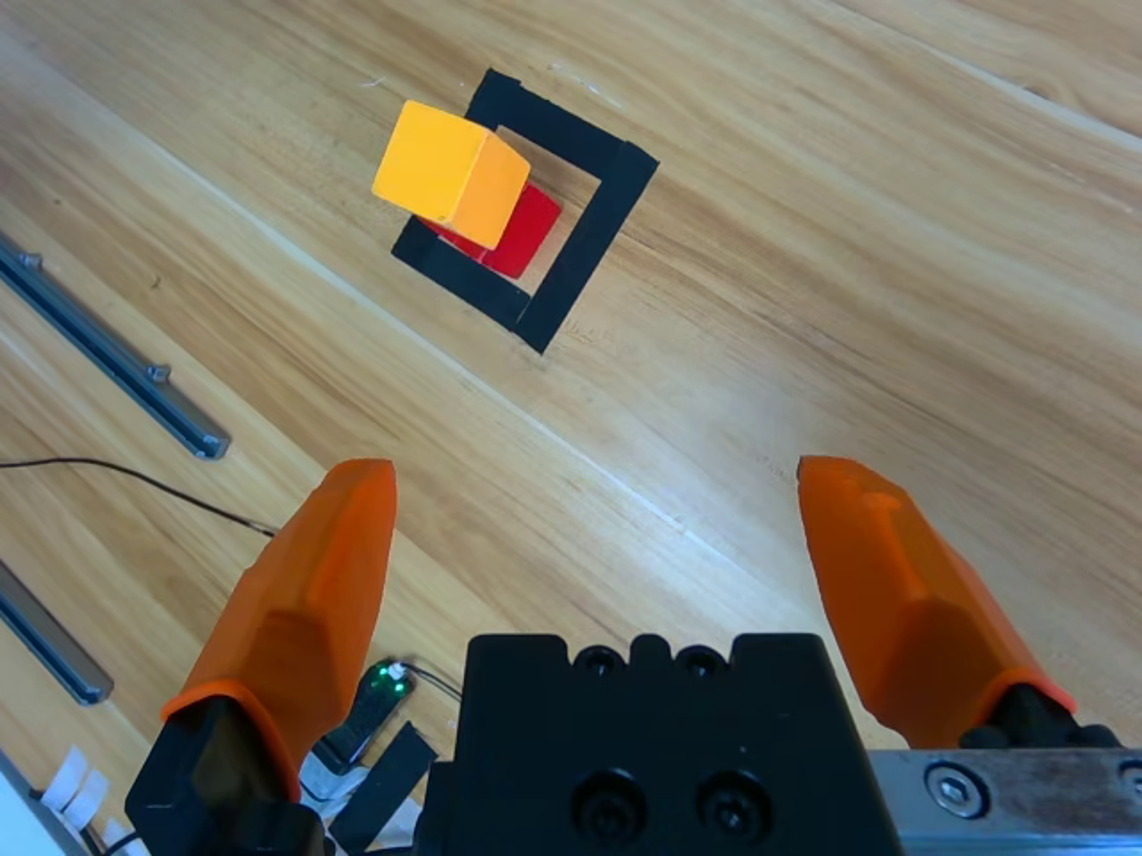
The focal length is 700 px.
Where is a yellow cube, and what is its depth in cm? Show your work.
Position in the image: (450, 161)
Edges: (388, 142), (517, 203)
Apparent size = sqrt((517 - 388)^2 + (203 - 142)^2) = 143 px
Real size: about 5.5 cm
Distance = focal length * real size / apparent size = 700 * 5.5 / 143 = 26.9 cm
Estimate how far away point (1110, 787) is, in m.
0.072
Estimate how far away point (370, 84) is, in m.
0.364
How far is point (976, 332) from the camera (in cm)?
27.2
